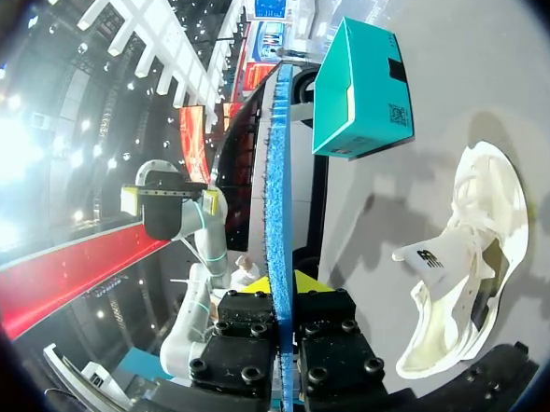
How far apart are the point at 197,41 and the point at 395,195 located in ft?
26.348

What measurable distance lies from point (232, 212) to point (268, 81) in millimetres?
1971

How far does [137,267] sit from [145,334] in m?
2.385

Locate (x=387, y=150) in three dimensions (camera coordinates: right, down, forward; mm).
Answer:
(271, -135, 414)

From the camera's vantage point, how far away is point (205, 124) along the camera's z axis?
5386 mm

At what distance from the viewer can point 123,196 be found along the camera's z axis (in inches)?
9.14

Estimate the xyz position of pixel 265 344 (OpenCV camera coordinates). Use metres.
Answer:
(-0.004, 0.055, 0.064)

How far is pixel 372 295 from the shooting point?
1.426 feet

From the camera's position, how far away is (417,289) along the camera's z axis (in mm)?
152

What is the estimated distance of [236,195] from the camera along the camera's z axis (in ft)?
8.750

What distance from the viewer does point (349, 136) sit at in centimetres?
39.8

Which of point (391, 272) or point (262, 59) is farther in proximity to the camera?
point (262, 59)

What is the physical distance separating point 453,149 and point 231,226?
266.0 cm

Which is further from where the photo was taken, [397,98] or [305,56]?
[305,56]

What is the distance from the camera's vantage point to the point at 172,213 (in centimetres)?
28.0

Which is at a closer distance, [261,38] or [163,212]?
[163,212]

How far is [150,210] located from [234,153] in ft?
8.064

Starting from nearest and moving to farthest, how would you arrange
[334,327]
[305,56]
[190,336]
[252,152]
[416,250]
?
[334,327] → [416,250] → [190,336] → [252,152] → [305,56]

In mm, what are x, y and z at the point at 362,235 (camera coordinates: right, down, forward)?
(256, 88, 537)

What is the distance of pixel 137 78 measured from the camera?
3688mm

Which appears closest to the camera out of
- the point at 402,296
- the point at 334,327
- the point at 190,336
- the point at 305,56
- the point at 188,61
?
the point at 334,327

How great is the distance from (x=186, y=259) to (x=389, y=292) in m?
6.544

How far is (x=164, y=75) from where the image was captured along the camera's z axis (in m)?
4.498
